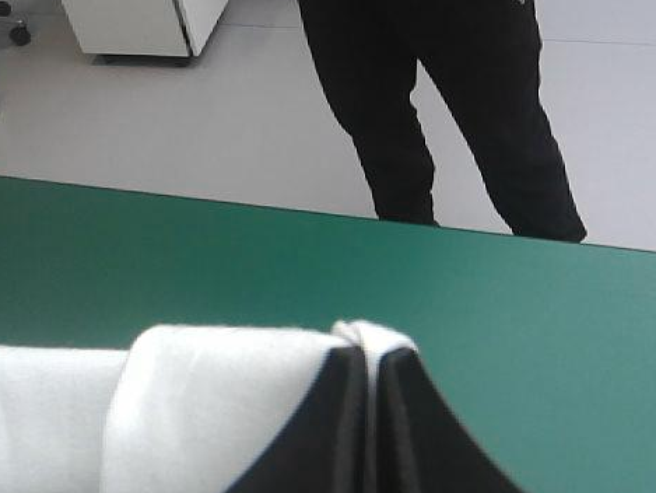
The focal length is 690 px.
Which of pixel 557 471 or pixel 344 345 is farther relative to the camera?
pixel 557 471

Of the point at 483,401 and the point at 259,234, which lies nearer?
the point at 483,401

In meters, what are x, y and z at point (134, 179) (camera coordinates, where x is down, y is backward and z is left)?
(-0.188, -1.968, 0.540)

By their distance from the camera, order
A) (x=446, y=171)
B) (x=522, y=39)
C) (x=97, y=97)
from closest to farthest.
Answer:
(x=522, y=39) < (x=446, y=171) < (x=97, y=97)

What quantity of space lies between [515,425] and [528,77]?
66.0 centimetres

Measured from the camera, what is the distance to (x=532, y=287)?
0.613 m

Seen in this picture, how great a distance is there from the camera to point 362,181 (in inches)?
73.34

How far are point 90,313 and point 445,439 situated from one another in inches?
23.86

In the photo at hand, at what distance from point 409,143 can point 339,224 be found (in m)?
0.691

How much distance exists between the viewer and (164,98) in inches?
87.68

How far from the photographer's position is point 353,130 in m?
1.304

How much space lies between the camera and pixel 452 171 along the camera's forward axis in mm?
1816

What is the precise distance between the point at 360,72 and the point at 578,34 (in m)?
1.296

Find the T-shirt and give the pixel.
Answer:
(197, 430)

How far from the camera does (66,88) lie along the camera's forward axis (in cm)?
232.2

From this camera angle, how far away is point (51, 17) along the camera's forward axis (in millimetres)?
2658

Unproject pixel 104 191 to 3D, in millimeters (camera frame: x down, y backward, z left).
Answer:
(-60, -764, 242)

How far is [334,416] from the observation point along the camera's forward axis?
94 millimetres
